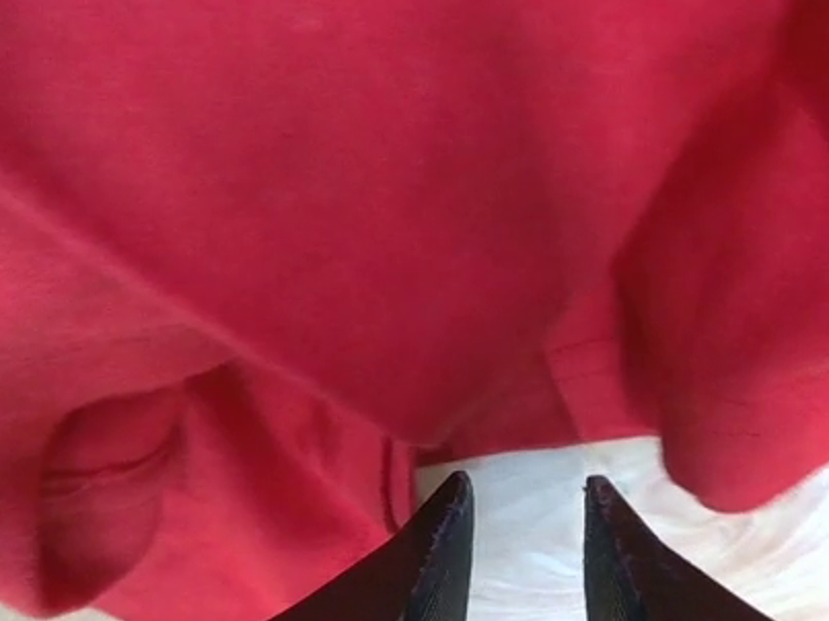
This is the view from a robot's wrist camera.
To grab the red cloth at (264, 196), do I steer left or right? Left
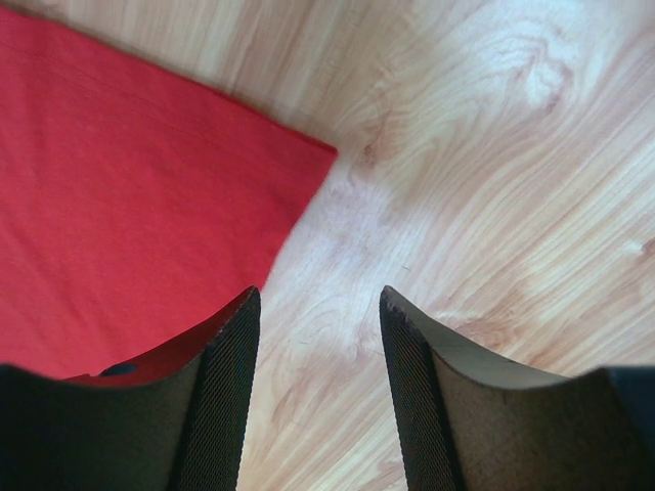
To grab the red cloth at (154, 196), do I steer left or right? Left
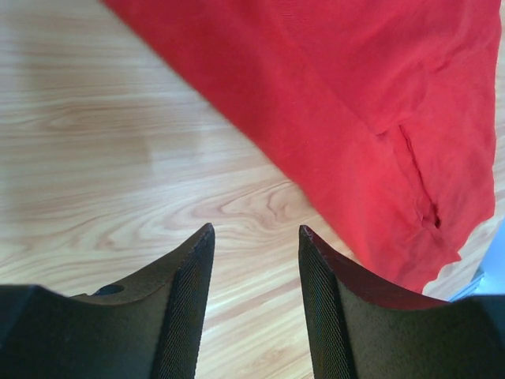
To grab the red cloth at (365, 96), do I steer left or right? Right
